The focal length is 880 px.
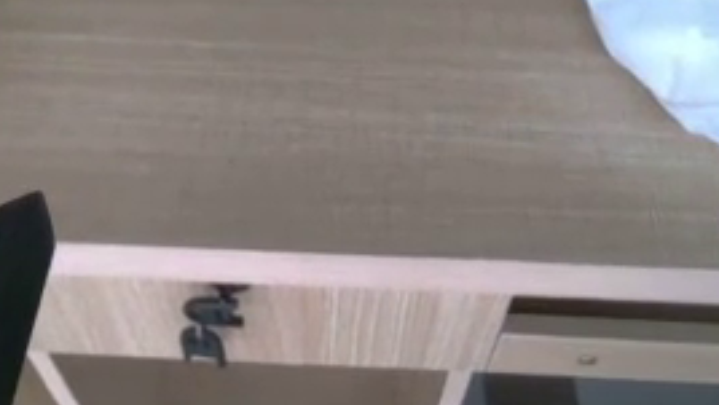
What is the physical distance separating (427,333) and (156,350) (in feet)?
0.511

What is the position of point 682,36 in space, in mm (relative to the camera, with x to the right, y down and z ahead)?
(150, -76, 427)

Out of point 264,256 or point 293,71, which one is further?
point 293,71

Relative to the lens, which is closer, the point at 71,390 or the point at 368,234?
the point at 368,234

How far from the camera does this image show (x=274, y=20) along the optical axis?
480 mm

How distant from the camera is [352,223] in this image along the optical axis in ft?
1.320

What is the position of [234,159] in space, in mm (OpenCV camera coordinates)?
(-59, -19, 421)

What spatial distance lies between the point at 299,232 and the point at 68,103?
0.139 metres

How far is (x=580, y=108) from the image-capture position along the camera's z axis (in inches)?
17.97

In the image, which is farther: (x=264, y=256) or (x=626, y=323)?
(x=626, y=323)

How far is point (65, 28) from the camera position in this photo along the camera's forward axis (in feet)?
1.536

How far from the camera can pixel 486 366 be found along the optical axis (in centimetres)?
52.3

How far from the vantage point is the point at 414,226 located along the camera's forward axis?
40.4 cm

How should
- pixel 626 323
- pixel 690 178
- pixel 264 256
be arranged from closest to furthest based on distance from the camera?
pixel 264 256 < pixel 690 178 < pixel 626 323

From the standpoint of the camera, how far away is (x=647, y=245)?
407 millimetres

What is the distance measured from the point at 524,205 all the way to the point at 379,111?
8.6 centimetres

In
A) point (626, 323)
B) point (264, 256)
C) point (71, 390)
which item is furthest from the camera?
point (71, 390)

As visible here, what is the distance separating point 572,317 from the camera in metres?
0.488

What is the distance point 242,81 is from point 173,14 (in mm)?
63

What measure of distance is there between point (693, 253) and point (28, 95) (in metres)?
0.326

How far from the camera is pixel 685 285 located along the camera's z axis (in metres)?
0.405

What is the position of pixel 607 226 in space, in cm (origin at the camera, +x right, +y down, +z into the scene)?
(11.3, 1.2, 41.3)

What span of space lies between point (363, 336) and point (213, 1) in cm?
20.1
